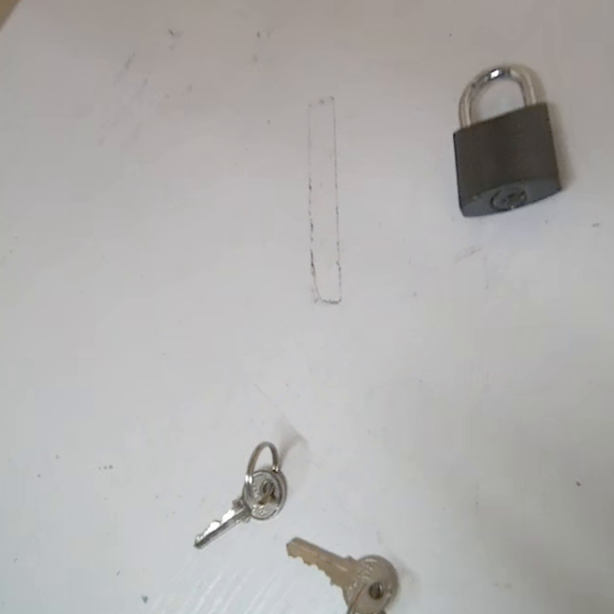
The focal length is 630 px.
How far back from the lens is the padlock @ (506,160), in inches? 8.0 in
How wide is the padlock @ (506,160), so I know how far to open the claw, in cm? 3.1 cm
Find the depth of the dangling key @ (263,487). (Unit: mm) 218 mm
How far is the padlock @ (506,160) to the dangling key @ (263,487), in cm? 13.0 cm
